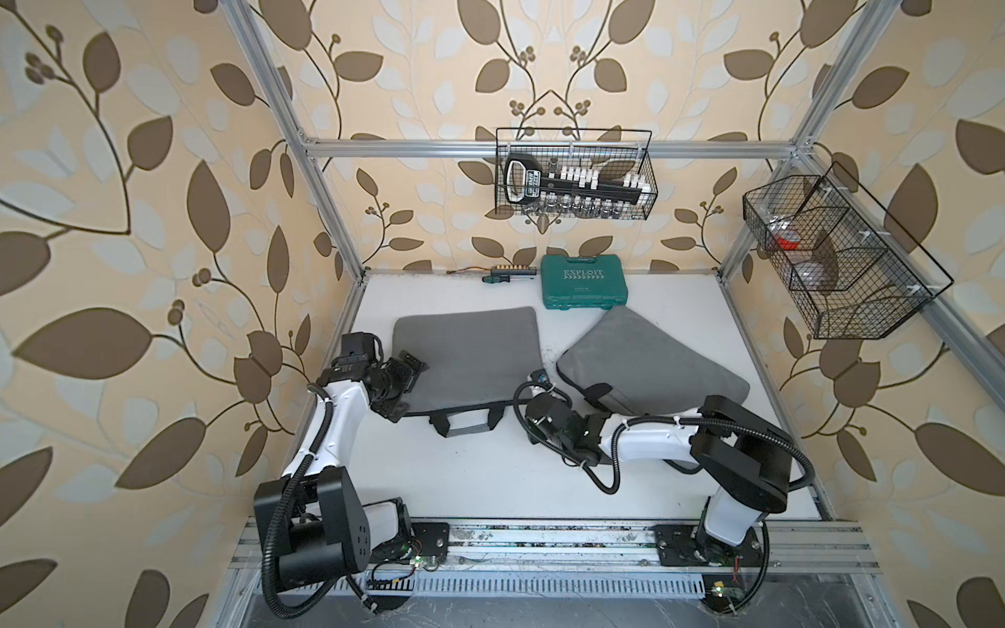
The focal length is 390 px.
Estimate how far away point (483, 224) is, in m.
1.12
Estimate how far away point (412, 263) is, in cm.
124.9
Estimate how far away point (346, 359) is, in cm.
67.4
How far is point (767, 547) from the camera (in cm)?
71.4
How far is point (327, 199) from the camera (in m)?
1.05
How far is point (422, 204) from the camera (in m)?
1.07
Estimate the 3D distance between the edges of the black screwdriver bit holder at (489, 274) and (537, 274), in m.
0.15
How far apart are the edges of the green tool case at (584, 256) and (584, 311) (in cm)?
20.2
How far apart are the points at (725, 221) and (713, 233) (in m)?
0.05
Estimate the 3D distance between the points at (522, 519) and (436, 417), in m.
0.30
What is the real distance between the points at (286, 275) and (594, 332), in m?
0.79
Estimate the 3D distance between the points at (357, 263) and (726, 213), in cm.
112.4
